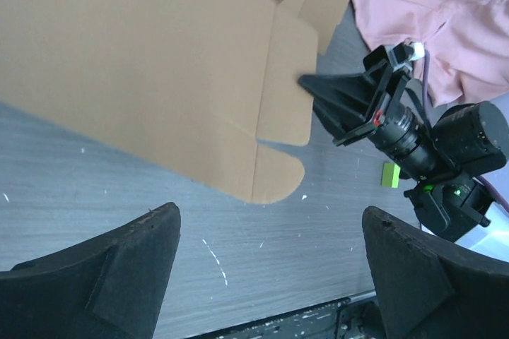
> The cardboard near (163, 77) closer than 6 cm to the fingertips? (Y/N)
N.
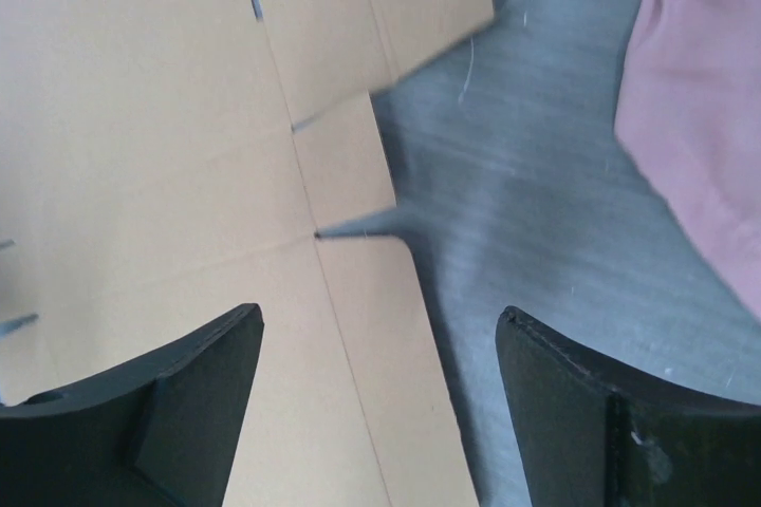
> The cardboard near (180, 129) closer than 10 cm to the fingertips? (Y/N)
N.
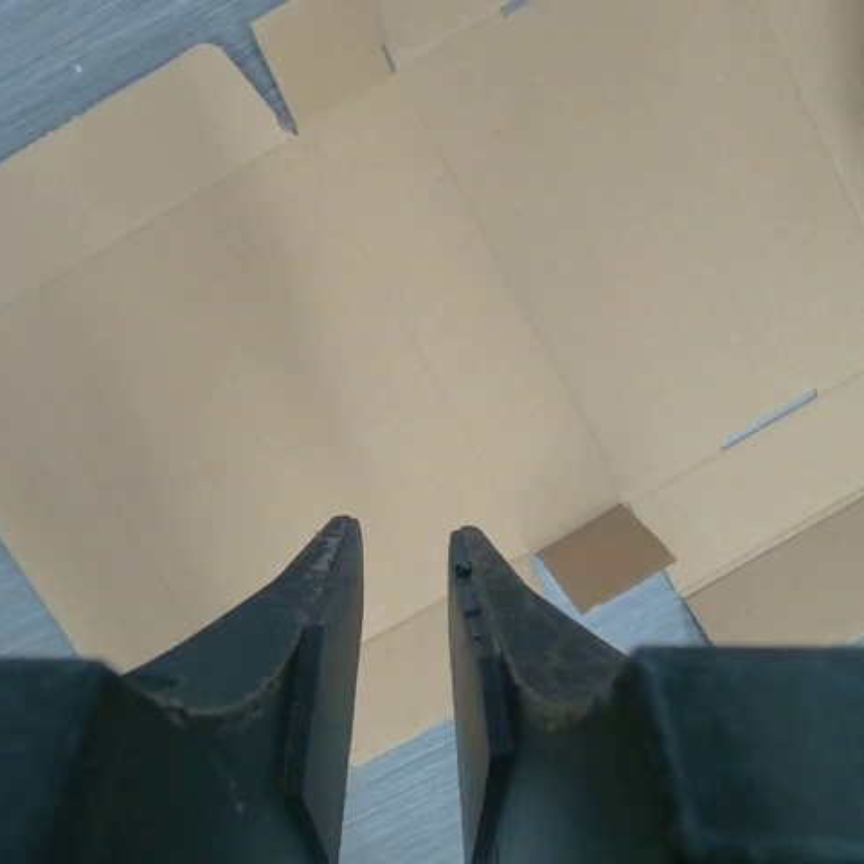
> The cardboard near (528, 306) closer than 20 cm to the fingertips? (Y/N)
N.
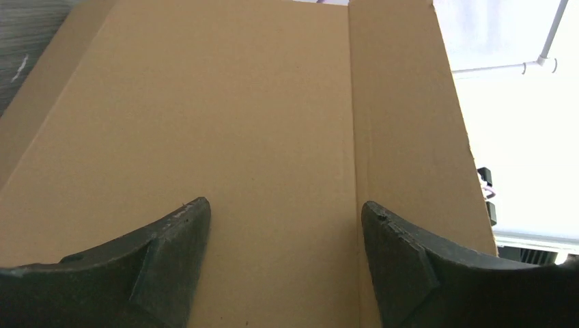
> The cardboard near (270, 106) closer than 10 cm to the fingertips? (Y/N)
Y.
